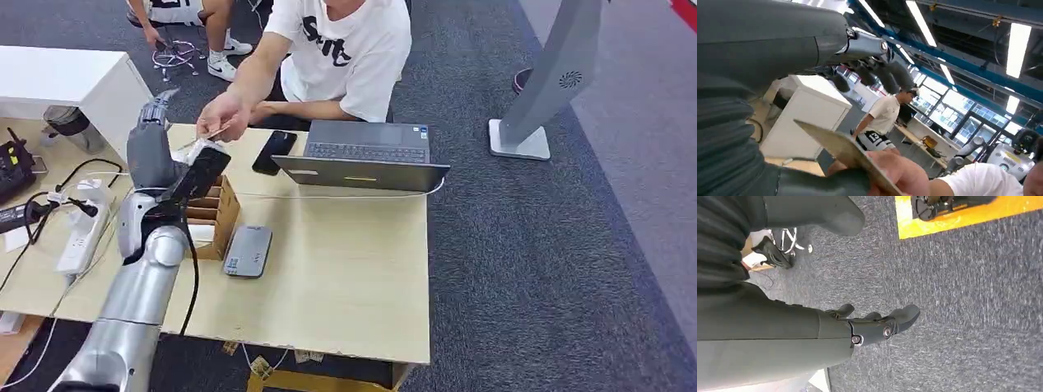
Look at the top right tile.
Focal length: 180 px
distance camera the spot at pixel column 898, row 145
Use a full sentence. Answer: The camera sees the spot at pixel column 898, row 145 at a depth of 207.5 cm.
